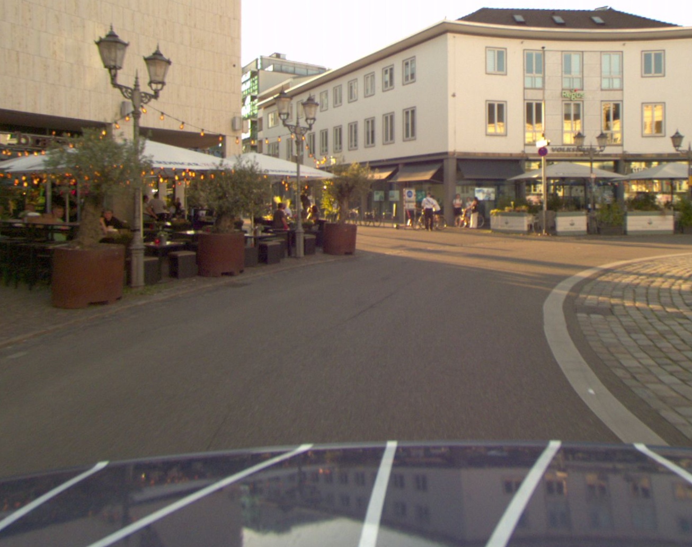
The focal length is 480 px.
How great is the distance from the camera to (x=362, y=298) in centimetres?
856

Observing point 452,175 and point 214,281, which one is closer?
point 214,281

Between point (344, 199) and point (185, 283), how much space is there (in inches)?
210

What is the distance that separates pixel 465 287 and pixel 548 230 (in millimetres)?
12906

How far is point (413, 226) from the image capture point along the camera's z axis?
2561cm

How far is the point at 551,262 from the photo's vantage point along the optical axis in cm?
1192

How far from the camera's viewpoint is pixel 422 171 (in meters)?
27.9

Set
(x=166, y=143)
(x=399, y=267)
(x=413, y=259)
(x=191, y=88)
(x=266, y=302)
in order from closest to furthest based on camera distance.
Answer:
(x=266, y=302), (x=399, y=267), (x=413, y=259), (x=191, y=88), (x=166, y=143)

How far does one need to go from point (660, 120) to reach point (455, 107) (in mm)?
17524

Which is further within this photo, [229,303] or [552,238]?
[552,238]

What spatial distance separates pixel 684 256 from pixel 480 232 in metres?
11.0

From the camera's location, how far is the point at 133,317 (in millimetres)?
8095

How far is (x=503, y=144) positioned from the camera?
2624cm

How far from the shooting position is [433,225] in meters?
23.3

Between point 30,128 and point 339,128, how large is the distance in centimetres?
2211

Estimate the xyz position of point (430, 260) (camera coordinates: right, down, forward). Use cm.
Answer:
(241, -37, 1329)

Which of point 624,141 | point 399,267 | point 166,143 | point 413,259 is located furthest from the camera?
point 624,141

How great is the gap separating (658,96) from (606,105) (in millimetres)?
2780

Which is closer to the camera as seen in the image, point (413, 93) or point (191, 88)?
point (191, 88)

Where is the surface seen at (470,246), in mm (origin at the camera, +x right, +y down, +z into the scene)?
(4466, -960, 16675)

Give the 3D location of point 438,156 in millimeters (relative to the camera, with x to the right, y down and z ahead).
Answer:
(5454, -6718, 26738)

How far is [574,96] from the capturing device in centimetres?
2580

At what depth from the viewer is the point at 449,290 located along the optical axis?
9009 millimetres
